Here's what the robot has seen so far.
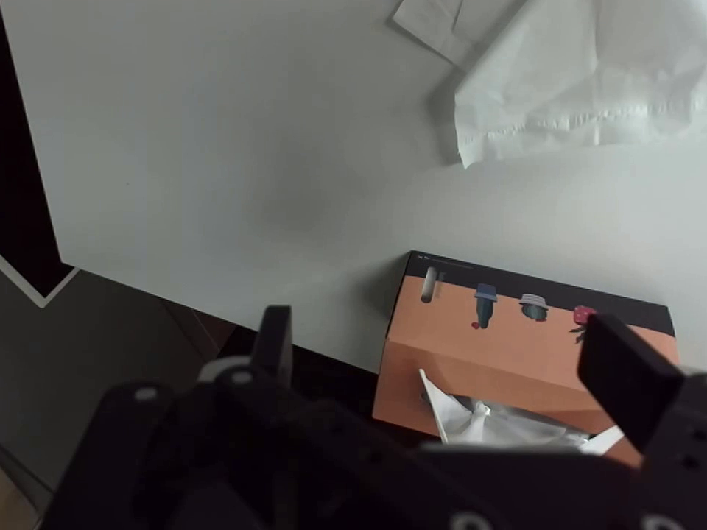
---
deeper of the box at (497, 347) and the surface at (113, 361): surface at (113, 361)
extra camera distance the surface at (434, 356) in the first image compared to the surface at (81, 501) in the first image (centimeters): 35.4
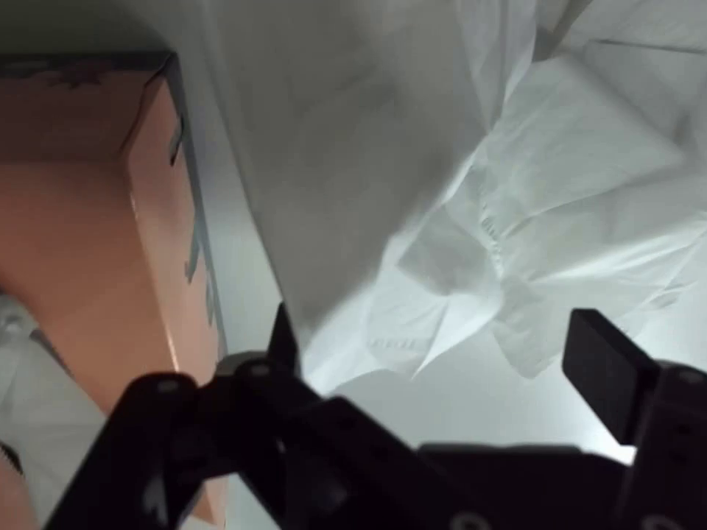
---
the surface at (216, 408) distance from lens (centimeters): 11.1
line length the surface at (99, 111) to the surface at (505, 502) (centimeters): 17.5
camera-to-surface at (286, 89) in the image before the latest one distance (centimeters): 45.5
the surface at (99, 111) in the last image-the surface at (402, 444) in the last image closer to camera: surface at (402, 444) in the last image
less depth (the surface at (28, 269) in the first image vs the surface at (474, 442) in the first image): surface at (474, 442) in the first image
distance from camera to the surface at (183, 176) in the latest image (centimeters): 24.0
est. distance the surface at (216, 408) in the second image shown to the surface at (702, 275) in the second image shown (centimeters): 38.3
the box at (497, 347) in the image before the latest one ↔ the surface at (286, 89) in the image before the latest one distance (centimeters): 27.6
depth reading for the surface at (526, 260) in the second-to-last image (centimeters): 50.2
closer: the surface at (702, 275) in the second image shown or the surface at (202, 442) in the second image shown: surface at (202, 442) in the second image shown
